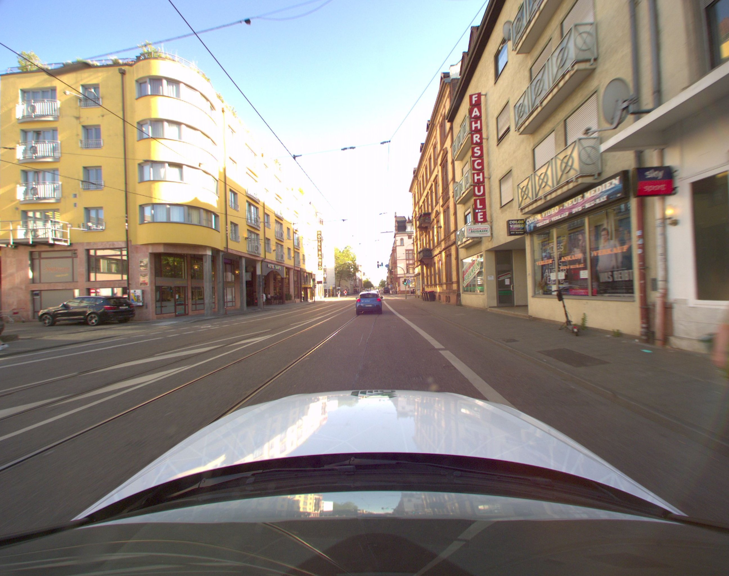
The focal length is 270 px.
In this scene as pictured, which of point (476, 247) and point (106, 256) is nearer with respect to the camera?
point (476, 247)

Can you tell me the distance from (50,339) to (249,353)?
1136cm

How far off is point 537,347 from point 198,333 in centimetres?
1304

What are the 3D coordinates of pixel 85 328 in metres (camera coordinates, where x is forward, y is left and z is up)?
(14.73, 15.35, -2.27)

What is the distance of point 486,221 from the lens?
44.5 ft

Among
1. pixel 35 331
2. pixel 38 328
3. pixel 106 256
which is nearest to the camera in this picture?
pixel 35 331

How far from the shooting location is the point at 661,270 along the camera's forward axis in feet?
17.7

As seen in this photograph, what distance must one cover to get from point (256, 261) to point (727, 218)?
3113 cm

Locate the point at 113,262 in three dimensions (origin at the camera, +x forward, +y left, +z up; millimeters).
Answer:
(20398, 19182, 1787)

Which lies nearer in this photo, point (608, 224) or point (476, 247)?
point (608, 224)

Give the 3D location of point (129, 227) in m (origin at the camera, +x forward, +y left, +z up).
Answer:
(18.06, 15.92, 3.83)

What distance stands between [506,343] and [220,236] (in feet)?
70.8

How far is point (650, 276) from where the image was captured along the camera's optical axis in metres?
5.70

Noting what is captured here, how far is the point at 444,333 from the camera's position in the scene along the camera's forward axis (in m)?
9.43

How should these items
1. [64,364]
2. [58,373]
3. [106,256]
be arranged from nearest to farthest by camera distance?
[58,373]
[64,364]
[106,256]

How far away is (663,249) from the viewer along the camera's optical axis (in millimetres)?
5401

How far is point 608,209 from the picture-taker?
706cm

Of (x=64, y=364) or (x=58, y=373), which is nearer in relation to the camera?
(x=58, y=373)

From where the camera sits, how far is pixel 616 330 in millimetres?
6519

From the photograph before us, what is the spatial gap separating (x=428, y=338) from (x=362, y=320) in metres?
6.18

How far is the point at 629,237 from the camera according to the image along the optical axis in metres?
6.10

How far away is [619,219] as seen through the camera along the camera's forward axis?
685cm

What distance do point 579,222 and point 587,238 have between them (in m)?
1.37
